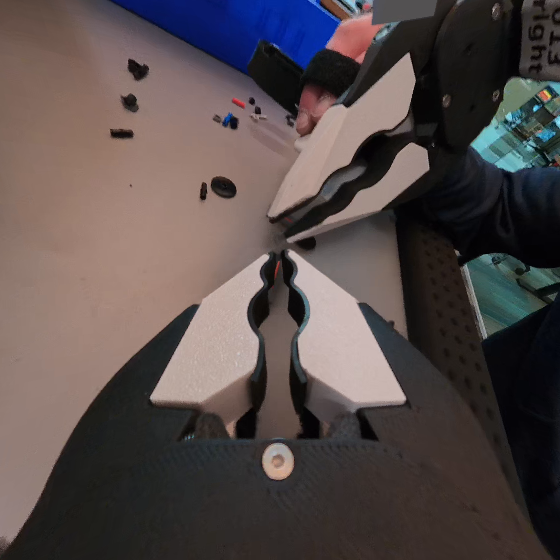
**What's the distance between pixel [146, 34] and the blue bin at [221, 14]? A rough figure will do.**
That's roughly 88 mm.

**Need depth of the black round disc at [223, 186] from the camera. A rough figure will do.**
The black round disc at [223, 186] sits about 242 mm away.

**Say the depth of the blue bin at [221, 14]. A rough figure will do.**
Estimated at 300 mm.

